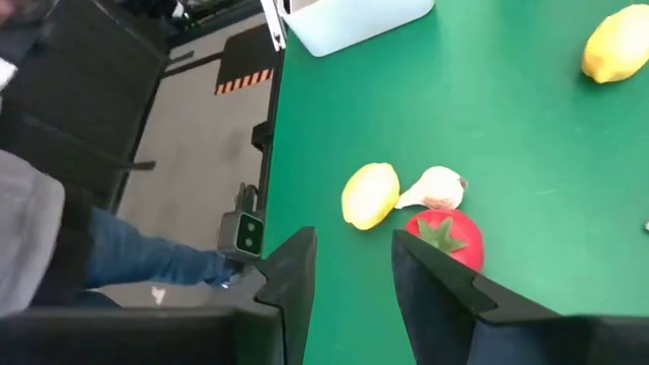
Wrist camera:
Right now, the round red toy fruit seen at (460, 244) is 16.2cm from the gripper tips.
